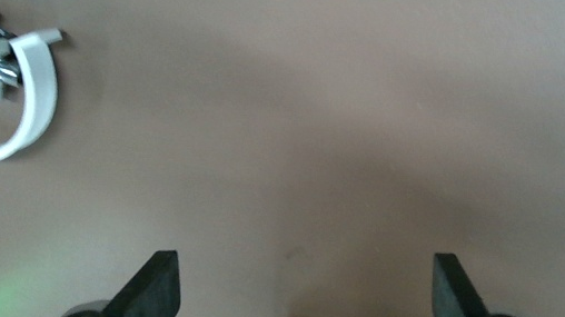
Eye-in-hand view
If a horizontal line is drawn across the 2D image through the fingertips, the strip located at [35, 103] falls above it.
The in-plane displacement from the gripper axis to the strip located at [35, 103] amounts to 9.0 in to the left and 2.1 in up.
